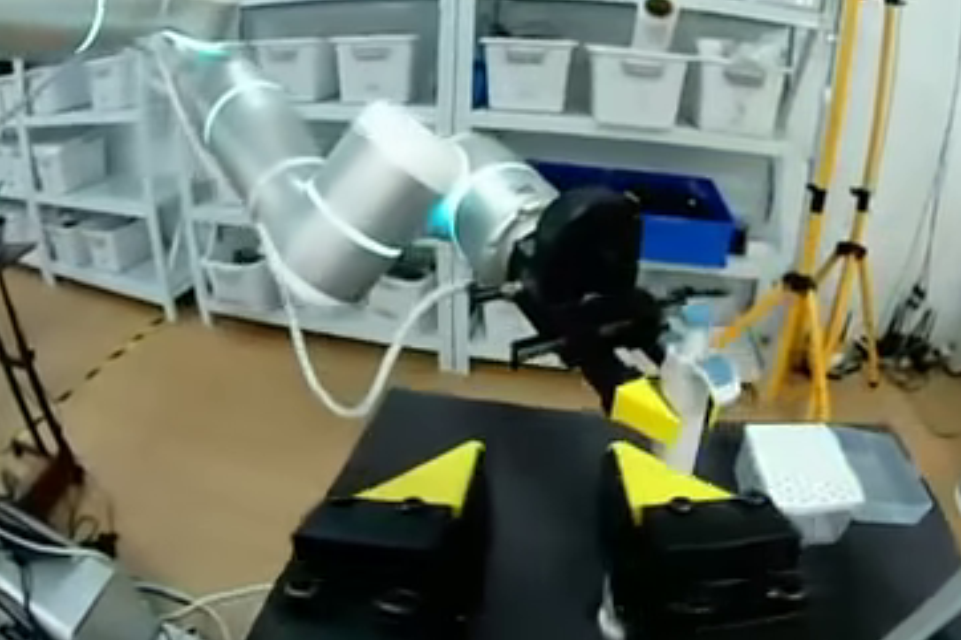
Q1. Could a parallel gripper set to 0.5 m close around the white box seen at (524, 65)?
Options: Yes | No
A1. Yes

